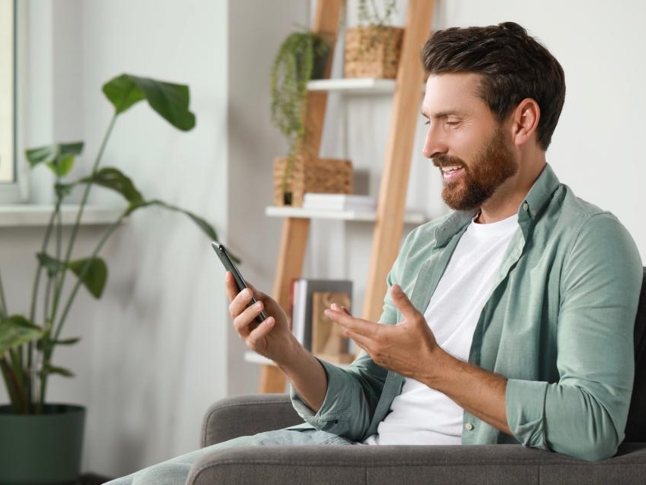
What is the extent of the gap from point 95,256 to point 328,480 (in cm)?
206

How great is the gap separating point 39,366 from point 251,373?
0.71 meters

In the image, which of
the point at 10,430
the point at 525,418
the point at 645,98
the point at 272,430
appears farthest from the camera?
the point at 10,430

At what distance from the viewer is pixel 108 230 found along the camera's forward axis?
3.41 meters

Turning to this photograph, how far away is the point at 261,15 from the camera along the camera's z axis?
333 centimetres

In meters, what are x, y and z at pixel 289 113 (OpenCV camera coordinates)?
(-0.11, -0.41, 3.14)

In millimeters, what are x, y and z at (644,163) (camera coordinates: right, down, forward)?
(844, -208, 2607)

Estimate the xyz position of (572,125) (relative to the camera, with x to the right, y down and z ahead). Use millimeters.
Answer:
(694, -326, 2768)

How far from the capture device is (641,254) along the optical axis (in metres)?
2.60

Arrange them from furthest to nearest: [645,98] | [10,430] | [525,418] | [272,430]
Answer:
[10,430], [645,98], [272,430], [525,418]

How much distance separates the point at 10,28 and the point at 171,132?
0.77 metres

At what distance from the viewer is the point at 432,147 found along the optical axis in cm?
173

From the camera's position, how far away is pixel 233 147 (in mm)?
3289

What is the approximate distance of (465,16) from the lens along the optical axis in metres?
3.01

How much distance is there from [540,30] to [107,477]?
221 cm

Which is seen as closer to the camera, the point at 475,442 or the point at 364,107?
the point at 475,442

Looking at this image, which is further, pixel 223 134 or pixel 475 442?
pixel 223 134

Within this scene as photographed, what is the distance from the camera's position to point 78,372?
3686 millimetres

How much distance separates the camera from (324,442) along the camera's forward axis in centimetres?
179

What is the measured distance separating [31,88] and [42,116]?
12 cm

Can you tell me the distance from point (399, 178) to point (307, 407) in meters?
1.30

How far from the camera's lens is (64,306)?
3599mm

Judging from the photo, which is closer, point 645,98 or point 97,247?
point 645,98
